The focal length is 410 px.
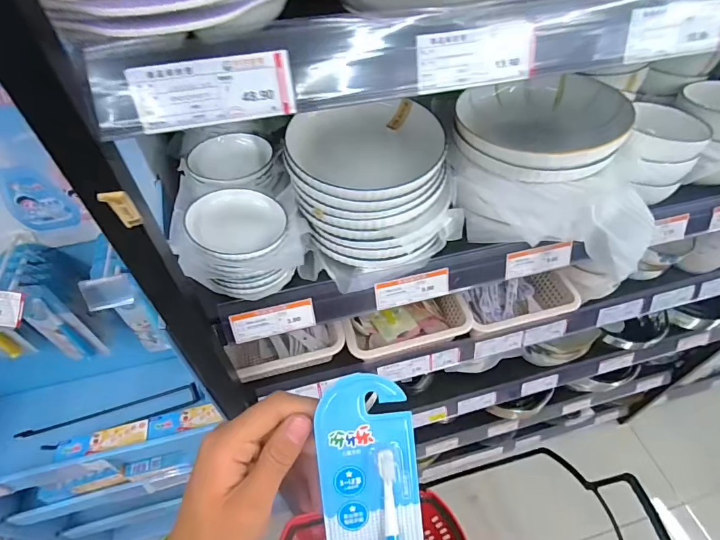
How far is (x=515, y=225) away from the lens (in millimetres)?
474

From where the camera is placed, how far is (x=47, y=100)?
0.774ft

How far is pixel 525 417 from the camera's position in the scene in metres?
1.15

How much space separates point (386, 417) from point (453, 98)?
429mm

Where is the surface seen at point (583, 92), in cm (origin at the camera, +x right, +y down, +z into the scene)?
(29.6, -23.5, 54.2)

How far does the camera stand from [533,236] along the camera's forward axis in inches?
18.27

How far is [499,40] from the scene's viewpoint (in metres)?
0.30

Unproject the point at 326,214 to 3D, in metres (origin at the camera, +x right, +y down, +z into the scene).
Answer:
(-0.037, -0.061, 0.455)

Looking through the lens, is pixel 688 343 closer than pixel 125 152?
No

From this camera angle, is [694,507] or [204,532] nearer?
[204,532]

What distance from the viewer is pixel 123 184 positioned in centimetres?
30.2

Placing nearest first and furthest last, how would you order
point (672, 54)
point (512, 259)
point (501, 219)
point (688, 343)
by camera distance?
1. point (672, 54)
2. point (501, 219)
3. point (512, 259)
4. point (688, 343)

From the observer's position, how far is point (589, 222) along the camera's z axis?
0.47 m

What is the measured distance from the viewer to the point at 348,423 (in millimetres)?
269

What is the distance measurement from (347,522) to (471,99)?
1.679ft

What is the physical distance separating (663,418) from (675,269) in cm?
99.3

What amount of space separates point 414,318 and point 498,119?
0.33 m

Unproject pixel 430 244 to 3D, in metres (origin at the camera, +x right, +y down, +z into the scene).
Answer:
(0.086, -0.031, 0.498)

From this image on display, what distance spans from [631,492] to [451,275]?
0.76 meters

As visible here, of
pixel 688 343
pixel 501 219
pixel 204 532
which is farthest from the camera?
pixel 688 343

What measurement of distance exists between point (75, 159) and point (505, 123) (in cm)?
48.8

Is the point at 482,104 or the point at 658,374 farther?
the point at 658,374

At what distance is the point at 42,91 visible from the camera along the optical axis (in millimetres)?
231
